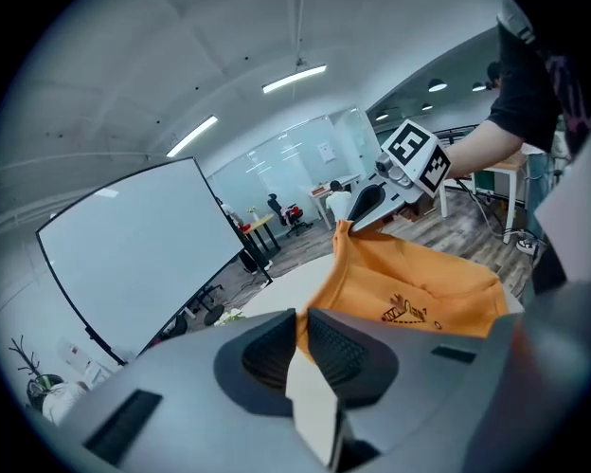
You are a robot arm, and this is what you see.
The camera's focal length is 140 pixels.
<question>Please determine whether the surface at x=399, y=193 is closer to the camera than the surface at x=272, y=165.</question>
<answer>Yep</answer>
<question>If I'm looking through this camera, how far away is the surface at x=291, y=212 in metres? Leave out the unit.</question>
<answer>3.21</answer>
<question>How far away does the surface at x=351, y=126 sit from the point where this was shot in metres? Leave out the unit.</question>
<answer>3.28</answer>
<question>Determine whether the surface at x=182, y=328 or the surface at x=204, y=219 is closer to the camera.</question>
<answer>surface at x=204, y=219</answer>
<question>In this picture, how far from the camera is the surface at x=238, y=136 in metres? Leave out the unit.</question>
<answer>3.00</answer>
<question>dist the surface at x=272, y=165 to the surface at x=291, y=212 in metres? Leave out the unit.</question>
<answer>1.30</answer>
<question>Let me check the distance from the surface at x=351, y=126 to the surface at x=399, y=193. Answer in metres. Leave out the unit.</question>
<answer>4.57</answer>
